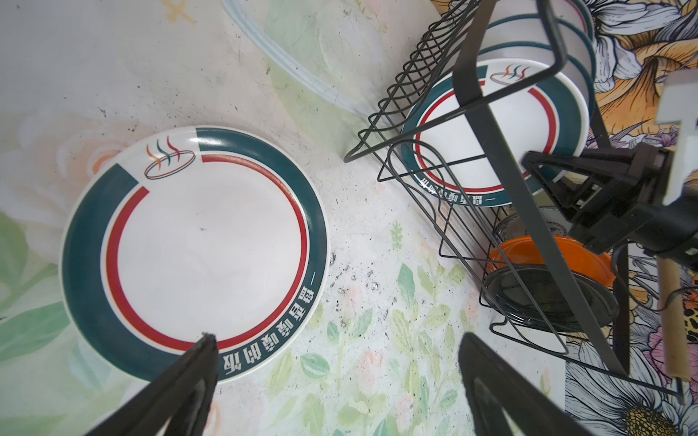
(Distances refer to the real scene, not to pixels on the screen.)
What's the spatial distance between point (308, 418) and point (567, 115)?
Approx. 36.5 centimeters.
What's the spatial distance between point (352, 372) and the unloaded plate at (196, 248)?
Approx. 19.7 centimeters.
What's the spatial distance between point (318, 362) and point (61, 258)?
Approx. 20.6 centimeters.
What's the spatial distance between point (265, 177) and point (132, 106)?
Approx. 10.5 centimeters.
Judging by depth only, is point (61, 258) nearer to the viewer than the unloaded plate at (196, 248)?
Yes.
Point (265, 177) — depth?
Approx. 22.1 centimeters.
